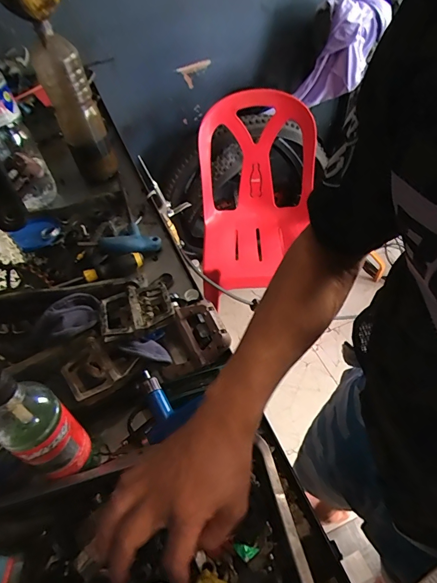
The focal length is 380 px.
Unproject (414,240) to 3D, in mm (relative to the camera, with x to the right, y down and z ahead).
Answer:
(126, -33, 246)

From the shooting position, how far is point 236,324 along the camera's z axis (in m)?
1.568

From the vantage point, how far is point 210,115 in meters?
1.251

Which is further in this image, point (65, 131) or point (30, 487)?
point (65, 131)

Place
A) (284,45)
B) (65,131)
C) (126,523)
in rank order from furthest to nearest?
(284,45) → (65,131) → (126,523)

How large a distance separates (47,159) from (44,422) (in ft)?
2.836

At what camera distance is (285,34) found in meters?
1.460

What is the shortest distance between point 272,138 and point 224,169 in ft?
0.781

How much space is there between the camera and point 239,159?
4.952ft

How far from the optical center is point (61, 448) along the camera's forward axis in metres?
0.394

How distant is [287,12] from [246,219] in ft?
2.547

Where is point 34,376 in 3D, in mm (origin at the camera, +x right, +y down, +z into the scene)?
(-243, 113, 498)

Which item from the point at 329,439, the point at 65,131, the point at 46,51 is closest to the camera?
the point at 329,439

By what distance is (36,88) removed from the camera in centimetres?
106.6

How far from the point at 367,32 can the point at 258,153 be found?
564 millimetres

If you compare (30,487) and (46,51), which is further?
(46,51)

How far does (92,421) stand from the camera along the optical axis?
0.494m

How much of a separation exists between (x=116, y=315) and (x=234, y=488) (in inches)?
12.24

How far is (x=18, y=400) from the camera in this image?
352 mm

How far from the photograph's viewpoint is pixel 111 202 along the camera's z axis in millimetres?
815

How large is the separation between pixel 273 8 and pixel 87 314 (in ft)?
4.590

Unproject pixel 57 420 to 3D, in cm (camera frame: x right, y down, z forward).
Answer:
(-16.3, 13.1, 38.1)

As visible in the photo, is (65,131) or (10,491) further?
(65,131)
